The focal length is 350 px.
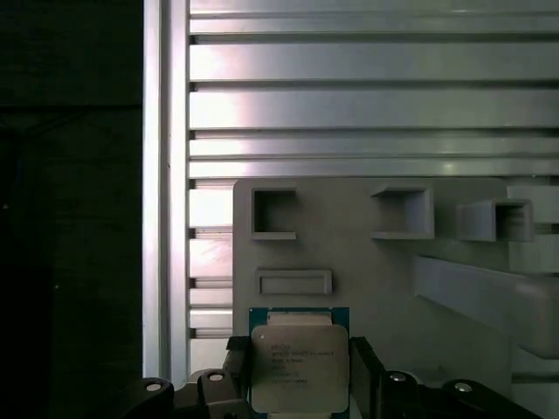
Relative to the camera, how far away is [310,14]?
0.937ft

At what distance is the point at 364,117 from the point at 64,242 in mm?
1141

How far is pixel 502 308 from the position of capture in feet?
0.528

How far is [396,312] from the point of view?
270mm

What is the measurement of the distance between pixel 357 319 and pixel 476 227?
0.364 feet

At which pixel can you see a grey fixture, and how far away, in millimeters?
(393, 263), 271 millimeters

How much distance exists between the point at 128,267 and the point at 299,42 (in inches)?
39.76

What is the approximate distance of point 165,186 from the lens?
0.281m

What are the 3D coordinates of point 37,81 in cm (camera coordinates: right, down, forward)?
(-79.9, -43.8, 114.2)

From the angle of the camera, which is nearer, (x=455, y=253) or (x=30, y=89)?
(x=455, y=253)

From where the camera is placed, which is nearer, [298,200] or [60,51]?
[298,200]

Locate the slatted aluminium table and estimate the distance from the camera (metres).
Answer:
[349, 105], 0.282 metres

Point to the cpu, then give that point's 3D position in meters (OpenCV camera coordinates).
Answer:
[299,365], at (0.009, 0.066, 0.148)

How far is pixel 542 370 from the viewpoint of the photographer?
0.275m

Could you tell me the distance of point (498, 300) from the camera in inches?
6.51

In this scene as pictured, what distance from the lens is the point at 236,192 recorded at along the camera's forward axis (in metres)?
0.274

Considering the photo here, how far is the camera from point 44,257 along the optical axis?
1109mm

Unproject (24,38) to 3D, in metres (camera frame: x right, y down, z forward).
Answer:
(-0.848, -0.585, 1.150)

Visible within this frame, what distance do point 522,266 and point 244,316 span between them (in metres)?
0.227

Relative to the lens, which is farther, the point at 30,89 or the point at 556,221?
the point at 30,89
